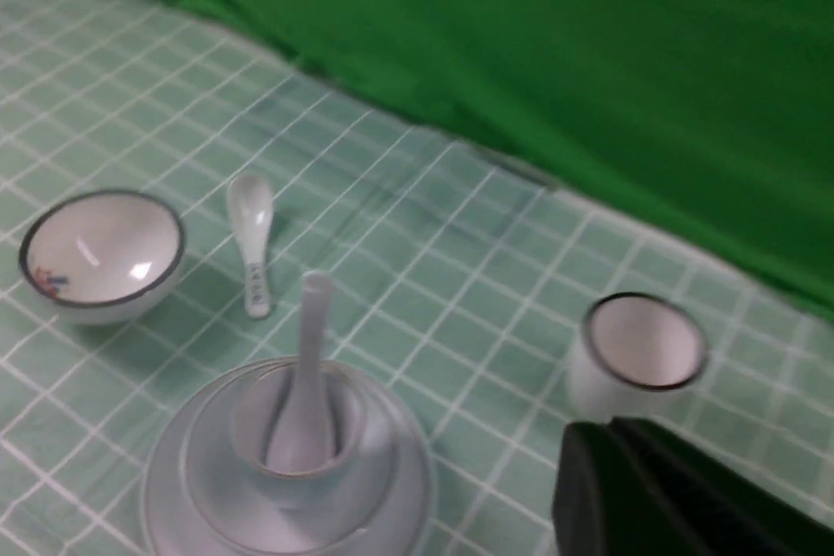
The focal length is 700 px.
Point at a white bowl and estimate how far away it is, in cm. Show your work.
Position in the image: (104, 244)
Opposite edges: (18, 257), (181, 257)
Span in pixels = 181 - 18 = 163 px
True span: about 11.1 cm
Distance = focal length * true span / span in pixels = 700 * 11.1 / 163 = 47.7 cm
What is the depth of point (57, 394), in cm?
48.6
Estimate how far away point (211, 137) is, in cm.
65.1
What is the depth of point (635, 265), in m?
0.585
